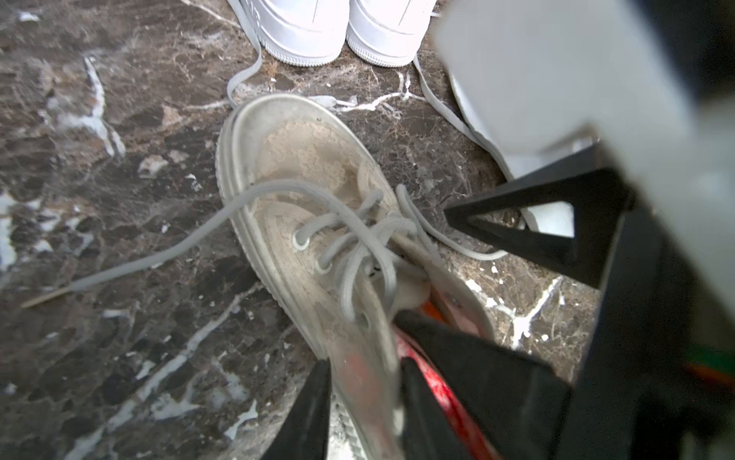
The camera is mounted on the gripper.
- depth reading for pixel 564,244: 13 centimeters.
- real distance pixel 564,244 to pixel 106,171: 26 centimeters.
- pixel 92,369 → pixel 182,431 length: 5 centimeters.
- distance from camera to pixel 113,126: 16 centimeters.
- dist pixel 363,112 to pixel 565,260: 18 centimeters.
